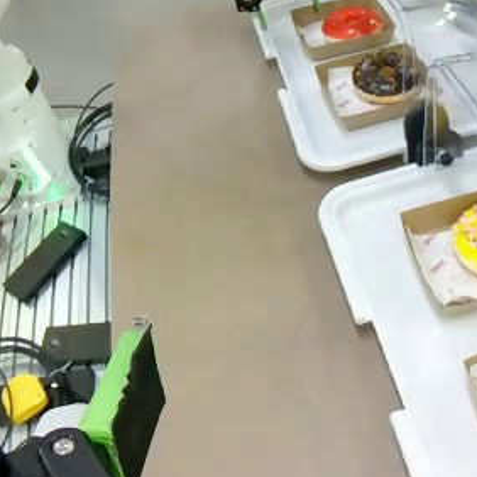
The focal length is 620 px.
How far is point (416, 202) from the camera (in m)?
0.678
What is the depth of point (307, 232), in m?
0.686
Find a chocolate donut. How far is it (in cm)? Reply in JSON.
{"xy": [386, 76], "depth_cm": 82.2}
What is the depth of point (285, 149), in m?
0.794
